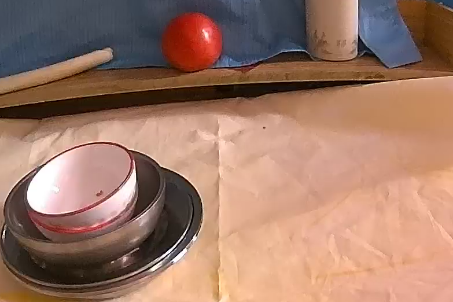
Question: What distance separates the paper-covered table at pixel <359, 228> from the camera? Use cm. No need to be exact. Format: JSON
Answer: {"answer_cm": 34}

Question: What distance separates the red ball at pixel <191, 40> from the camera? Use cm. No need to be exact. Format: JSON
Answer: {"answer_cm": 47}

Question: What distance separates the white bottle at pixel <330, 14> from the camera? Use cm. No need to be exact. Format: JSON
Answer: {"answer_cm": 45}

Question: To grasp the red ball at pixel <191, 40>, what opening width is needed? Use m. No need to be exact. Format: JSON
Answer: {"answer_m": 0.07}

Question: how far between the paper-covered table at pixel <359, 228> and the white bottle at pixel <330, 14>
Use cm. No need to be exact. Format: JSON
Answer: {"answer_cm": 27}

